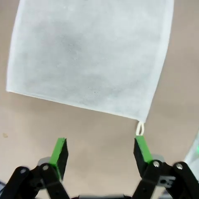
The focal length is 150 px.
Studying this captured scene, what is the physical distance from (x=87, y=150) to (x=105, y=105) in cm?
12.3

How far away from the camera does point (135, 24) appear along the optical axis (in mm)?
260

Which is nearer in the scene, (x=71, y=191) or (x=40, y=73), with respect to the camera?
(x=40, y=73)

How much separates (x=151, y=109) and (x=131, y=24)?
6.95 inches

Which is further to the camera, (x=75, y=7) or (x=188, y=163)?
(x=188, y=163)

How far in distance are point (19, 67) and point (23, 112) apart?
110mm

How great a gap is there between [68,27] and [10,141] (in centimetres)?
34.7

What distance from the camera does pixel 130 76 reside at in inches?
11.39

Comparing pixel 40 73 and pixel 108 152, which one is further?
pixel 108 152

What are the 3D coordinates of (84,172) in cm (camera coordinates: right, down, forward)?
(-4.1, 19.6, 37.1)

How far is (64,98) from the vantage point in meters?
0.318

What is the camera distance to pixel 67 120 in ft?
1.086

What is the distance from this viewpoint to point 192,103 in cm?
28.6

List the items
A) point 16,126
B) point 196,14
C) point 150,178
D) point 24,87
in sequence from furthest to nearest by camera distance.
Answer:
point 16,126 → point 24,87 → point 196,14 → point 150,178

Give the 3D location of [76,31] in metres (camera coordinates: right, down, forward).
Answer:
(-0.046, -0.134, 0.277)

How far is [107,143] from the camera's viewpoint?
0.336 m

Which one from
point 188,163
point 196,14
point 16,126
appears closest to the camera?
point 196,14

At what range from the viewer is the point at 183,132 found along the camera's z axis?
307mm

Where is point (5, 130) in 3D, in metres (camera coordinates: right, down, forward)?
(-0.270, 0.089, 0.368)

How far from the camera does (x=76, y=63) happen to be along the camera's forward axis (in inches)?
11.58

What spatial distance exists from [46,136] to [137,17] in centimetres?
33.6

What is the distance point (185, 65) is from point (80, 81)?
220 millimetres

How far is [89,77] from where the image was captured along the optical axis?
0.299 meters
